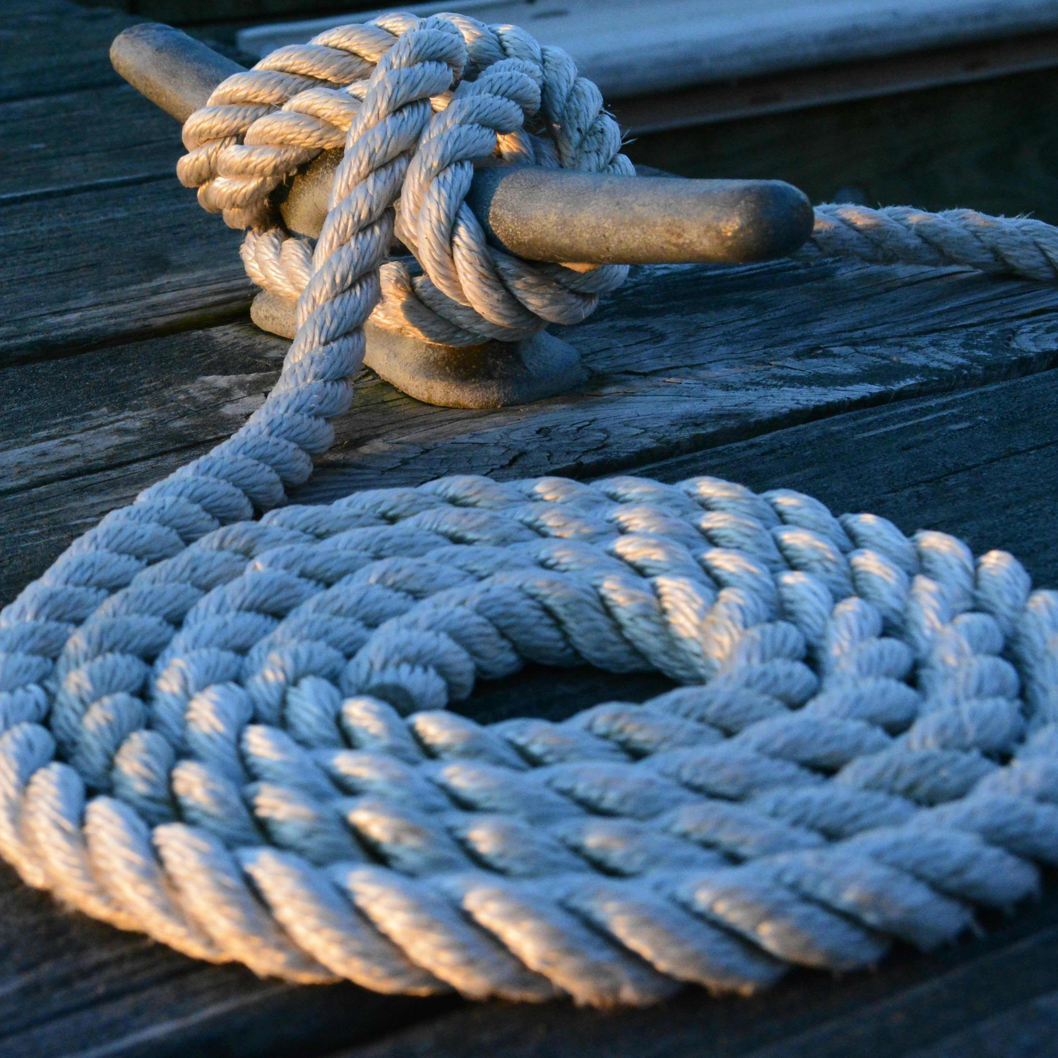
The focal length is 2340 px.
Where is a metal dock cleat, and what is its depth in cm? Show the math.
Pixel: (509, 224)
Endpoints: (114, 64), (794, 249)
Size in pixels = √((794 − 114)² + (249 − 64)²) = 705 px
Physical size ≈ 24.3 cm
Depth = focal length × physical size ÷ size in pixels = 2340 × 24.3 ÷ 705 = 80.7 cm
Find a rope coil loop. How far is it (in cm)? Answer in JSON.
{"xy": [389, 610], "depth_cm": 70.4}
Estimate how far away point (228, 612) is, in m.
0.697
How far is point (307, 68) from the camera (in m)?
0.853
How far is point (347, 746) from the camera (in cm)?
65.3
